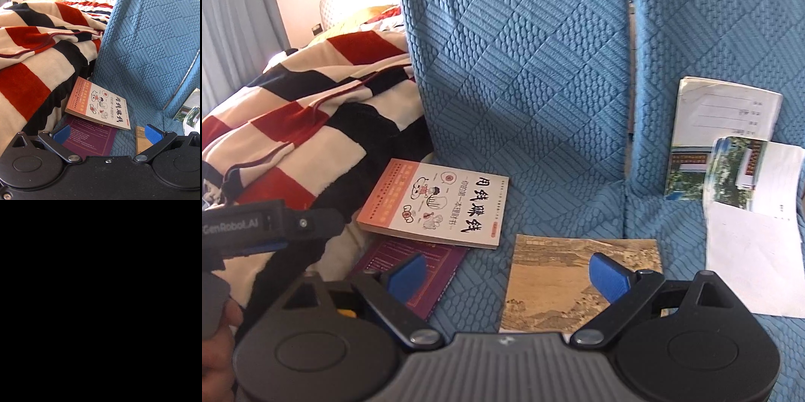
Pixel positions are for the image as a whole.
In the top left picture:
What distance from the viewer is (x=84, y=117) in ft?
1.067

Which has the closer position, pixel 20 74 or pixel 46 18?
pixel 20 74

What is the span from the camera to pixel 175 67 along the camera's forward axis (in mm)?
353

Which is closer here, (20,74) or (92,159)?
(92,159)

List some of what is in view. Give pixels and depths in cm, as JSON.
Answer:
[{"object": "orange-and-white book", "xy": [99, 103], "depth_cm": 36.9}, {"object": "purple book", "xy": [89, 138], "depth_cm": 31.0}, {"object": "painted cover", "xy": [141, 141], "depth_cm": 33.5}]

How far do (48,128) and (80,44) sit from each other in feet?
0.993

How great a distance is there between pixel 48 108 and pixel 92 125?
143 mm

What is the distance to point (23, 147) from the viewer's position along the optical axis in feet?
0.213

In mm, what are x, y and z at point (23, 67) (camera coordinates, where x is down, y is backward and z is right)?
(-73, -216, -179)

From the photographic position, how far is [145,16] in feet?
0.963

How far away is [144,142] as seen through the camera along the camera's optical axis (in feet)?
1.104

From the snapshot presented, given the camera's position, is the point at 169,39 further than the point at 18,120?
Yes

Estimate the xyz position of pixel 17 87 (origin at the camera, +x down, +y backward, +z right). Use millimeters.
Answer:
(-24, -192, -171)

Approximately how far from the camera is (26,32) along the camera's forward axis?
0.251 m

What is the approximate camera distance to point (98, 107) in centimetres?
35.9

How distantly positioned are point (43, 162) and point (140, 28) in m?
0.423

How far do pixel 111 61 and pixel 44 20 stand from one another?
12.27 inches

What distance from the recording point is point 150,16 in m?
0.286
